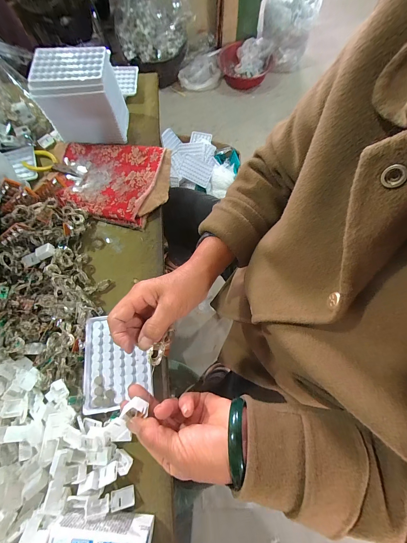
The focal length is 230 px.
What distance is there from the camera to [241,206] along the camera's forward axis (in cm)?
29.9

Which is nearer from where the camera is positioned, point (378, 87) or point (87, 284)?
point (378, 87)

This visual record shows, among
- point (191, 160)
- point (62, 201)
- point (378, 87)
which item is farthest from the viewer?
point (191, 160)

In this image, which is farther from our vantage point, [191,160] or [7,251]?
[191,160]

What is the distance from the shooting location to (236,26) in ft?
4.535

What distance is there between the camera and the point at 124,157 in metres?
0.453

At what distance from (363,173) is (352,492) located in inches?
9.74

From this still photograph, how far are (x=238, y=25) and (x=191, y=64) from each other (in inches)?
12.73

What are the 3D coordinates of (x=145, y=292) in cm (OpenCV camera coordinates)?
(-6.5, 2.4, 26.1)

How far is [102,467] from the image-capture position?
11.50 inches

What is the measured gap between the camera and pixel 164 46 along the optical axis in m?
1.347

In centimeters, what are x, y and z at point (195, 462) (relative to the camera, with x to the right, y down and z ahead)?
(-0.7, 16.4, 20.0)

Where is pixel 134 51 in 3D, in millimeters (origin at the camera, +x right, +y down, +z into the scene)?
(-383, -1227, 1296)

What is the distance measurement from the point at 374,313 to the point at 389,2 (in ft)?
0.634

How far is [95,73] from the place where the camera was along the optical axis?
37.9 cm

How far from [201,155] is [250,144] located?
61.4 centimetres

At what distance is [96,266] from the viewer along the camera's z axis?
15.73 inches

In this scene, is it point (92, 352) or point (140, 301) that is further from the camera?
point (92, 352)

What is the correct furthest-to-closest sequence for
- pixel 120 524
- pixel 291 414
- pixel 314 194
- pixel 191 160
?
pixel 191 160 > pixel 120 524 > pixel 291 414 > pixel 314 194

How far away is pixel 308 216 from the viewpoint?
0.657ft

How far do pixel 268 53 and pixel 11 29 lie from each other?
1356 millimetres

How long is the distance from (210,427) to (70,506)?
22.7 centimetres

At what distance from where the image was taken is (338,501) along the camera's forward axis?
191mm
